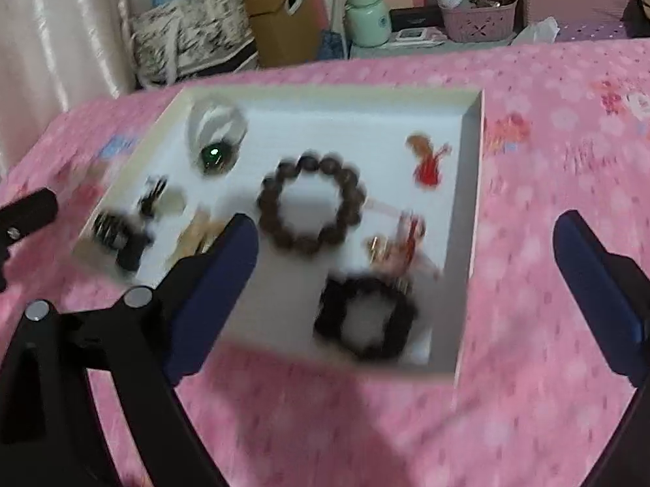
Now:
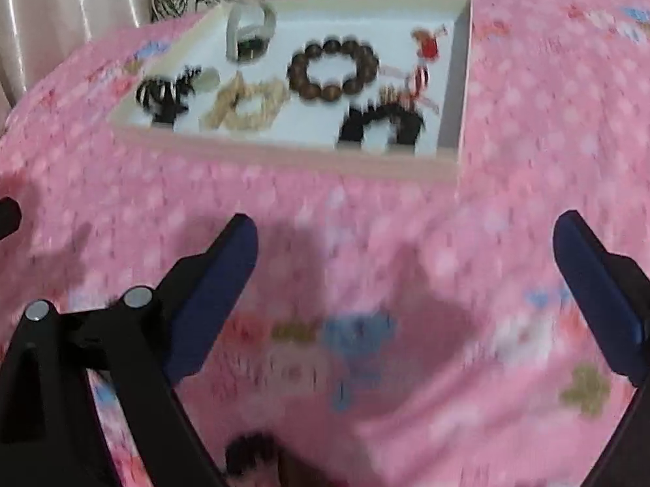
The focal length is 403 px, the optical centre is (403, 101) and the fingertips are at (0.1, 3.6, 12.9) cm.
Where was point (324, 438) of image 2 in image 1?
out of view
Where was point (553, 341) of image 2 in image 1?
out of view
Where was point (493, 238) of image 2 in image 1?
[493, 452]
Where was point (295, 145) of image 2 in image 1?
[266, 339]
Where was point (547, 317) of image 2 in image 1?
out of view
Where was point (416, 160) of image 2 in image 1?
[405, 365]
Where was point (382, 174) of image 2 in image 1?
[366, 378]
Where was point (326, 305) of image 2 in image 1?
out of view
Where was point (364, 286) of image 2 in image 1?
out of view
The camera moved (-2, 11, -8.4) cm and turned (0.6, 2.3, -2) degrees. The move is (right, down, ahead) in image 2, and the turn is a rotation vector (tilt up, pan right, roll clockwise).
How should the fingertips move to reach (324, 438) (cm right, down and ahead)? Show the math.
Same point in image 1: out of view, so can't triangulate
Depth ≈ 14.5 cm
Right of the camera ≈ -3.9 cm
Down from the camera ≈ 16.8 cm
From the fingertips = (right, down, depth) − fingertips = (-3.9, 16.8, 14.5) − (0.1, 3.6, 12.9) = (-4.0, 13.2, 1.6) cm
Between the fingers? no
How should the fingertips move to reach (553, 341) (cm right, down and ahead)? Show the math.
Same point in image 1: out of view, so can't triangulate
Depth ≈ 17.7 cm
Right of the camera ≈ 8.1 cm
Down from the camera ≈ 12.9 cm
From the fingertips = (right, down, depth) − fingertips = (8.1, 12.9, 17.7) − (0.1, 3.6, 12.9) = (8.0, 9.3, 4.8) cm
Between the fingers? no
